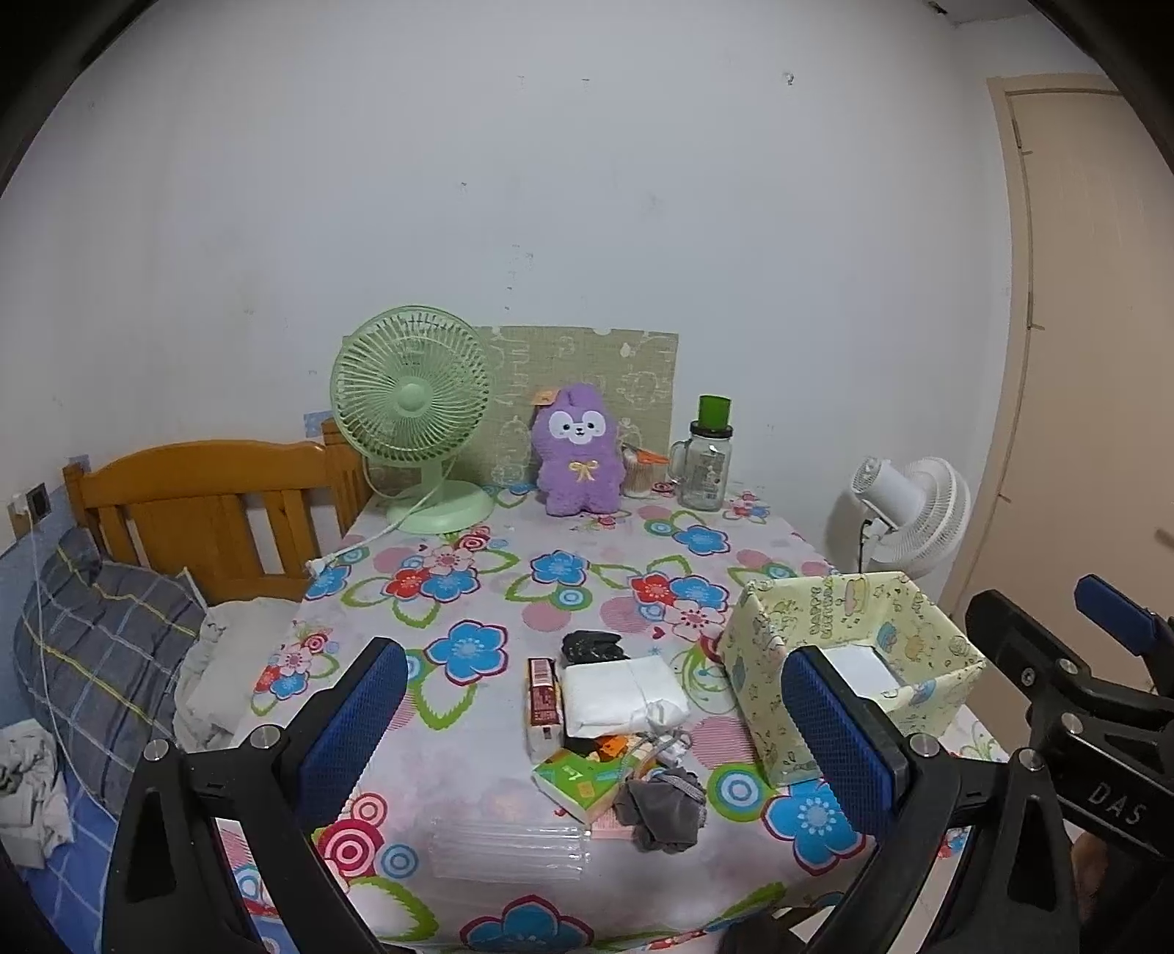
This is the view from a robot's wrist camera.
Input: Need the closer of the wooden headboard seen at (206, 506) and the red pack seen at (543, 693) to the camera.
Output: red pack
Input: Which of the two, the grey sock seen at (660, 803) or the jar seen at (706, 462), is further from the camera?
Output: jar
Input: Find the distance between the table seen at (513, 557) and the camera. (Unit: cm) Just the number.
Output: 58.5
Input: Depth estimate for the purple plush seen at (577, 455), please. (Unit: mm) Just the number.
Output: 691
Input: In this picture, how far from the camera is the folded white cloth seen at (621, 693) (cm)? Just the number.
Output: 30.9
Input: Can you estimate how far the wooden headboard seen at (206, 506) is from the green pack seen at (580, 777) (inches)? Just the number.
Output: 35.4
